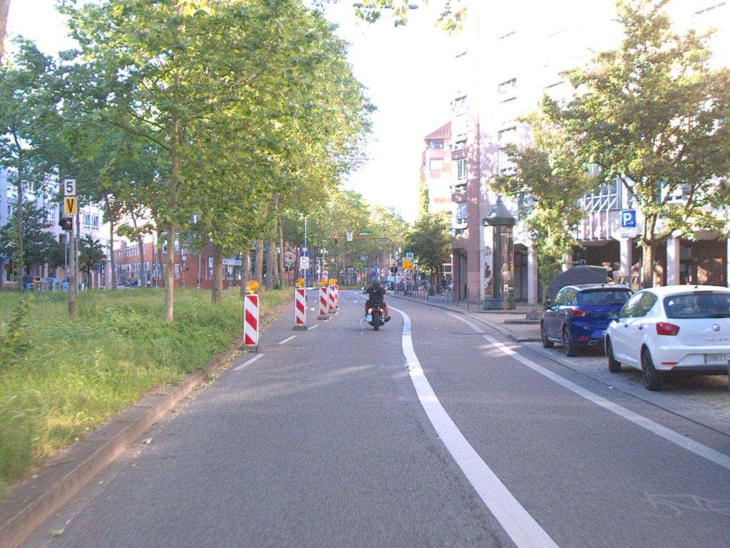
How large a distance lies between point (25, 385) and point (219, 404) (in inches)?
98.1

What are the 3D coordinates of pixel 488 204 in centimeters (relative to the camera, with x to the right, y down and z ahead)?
(766, -408, 5462)

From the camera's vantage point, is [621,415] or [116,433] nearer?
[116,433]

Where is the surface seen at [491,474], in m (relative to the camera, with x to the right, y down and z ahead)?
(1.01, 1.52, 7.01)

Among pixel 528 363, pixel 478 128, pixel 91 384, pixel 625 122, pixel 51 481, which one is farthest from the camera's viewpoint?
pixel 478 128

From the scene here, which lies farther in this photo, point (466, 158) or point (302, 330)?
point (466, 158)

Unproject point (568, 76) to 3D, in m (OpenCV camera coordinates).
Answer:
(5.34, -4.93, 23.18)

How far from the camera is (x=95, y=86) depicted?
59.9 ft

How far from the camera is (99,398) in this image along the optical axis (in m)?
8.96

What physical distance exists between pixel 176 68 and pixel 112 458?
12.6 m

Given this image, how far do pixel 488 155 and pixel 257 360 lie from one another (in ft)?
132

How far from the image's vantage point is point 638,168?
2125 cm

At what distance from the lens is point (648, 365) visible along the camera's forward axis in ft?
43.1

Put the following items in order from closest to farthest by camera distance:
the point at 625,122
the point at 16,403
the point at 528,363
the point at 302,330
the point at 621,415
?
the point at 16,403
the point at 621,415
the point at 528,363
the point at 625,122
the point at 302,330

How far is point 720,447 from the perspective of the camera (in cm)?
850

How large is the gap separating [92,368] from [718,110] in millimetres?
18427

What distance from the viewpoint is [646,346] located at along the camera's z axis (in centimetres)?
1326

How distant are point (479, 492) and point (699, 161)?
16658mm

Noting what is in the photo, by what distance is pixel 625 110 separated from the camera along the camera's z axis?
70.9ft

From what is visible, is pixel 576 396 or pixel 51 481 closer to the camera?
pixel 51 481

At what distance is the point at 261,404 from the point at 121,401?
7.16ft

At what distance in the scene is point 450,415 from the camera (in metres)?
10.0

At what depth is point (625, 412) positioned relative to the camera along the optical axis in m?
10.6
